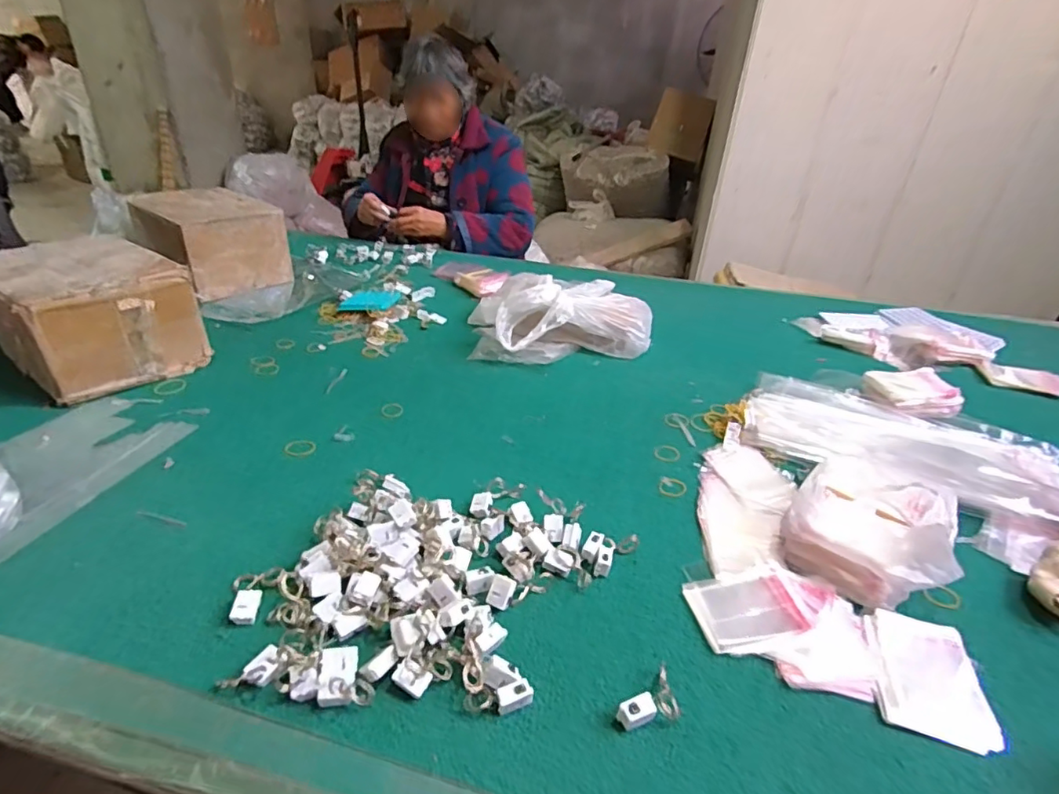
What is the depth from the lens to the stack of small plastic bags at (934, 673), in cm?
46.3
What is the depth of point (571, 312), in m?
0.912
